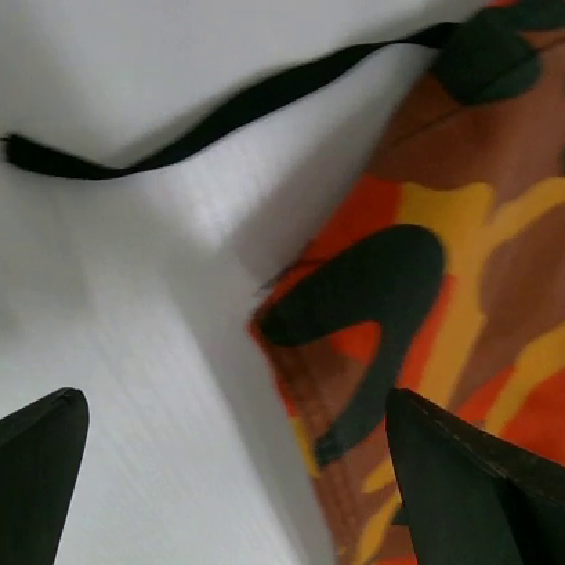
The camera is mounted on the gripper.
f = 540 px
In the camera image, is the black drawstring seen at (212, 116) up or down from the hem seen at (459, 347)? up
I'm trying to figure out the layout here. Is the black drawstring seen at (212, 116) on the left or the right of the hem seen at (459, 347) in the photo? left
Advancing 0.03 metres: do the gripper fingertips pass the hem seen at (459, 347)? no
